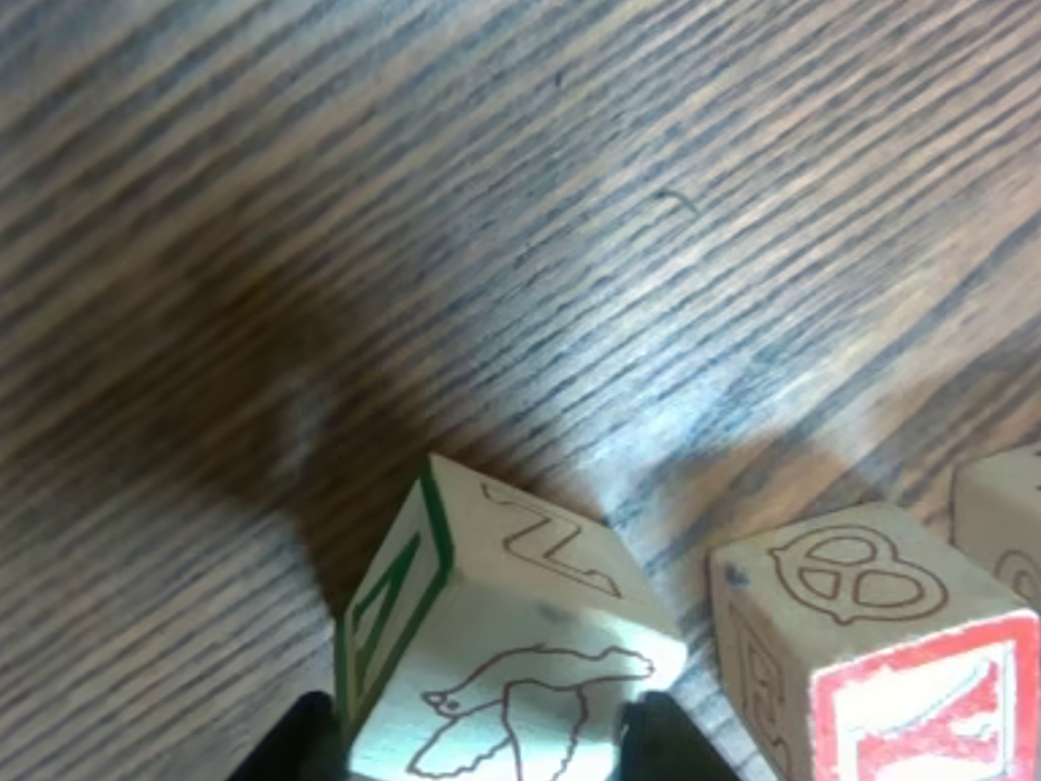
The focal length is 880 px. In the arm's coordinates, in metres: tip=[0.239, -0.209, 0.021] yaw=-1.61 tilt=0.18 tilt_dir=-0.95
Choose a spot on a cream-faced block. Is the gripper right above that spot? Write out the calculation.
Cream-faced block: pixel (508, 633)
Where the gripper would land: (463, 736)
Error right in the image ~ 0.005 m
Error up in the image ~ 0.012 m
Image right, in the arm's axes = (cos(yaw), sin(yaw)) = (cos(-1.61), sin(-1.61)) = (-0.039, -0.999)
Image up, in the arm's axes = (-sin(yaw), cos(yaw)) = (0.999, -0.039)
Move = error right * image right + error up * image up = 0.005 * (-0.039, -0.999) + 0.012 * (0.999, -0.039) = (0.012, -0.005) m
New position = tip + move = (0.239, -0.209) + (0.012, -0.005) = (0.251, -0.214) m
Length of the move = sqrt(0.012**2 + (-0.005)**2) = 0.013 m
Lined up (within 0.02 m)? 0.013 < 0.02, so yes
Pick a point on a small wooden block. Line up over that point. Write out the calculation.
Small wooden block: pixel (876, 638)
Where the gripper would land: (463, 736)
Error right in the image ~ 0.050 m
Error up in the image ~ 0.006 m
Image right, in the arm's axes = (cos(yaw), sin(yaw)) = (cos(-1.61), sin(-1.61)) = (-0.039, -0.999)
Image up, in the arm's axes = (-sin(yaw), cos(yaw)) = (0.999, -0.039)
Move = error right * image right + error up * image up = 0.050 * (-0.039, -0.999) + 0.006 * (0.999, -0.039) = (0.004, -0.050) m
New position = tip + move = (0.239, -0.209) + (0.004, -0.050) = (0.243, -0.259) m
Length of the move = sqrt(0.004**2 + (-0.050)**2) = 0.050 m
Lined up before moving (within 0.02 m)? 0.050 >= 0.02, so no
